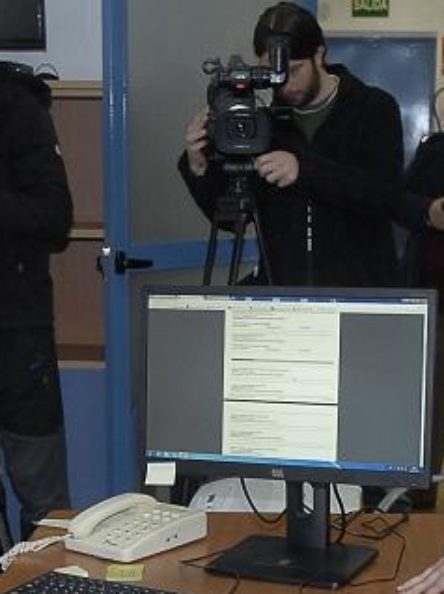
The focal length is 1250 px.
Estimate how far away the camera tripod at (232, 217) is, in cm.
312.1
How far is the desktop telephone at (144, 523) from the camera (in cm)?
215.0
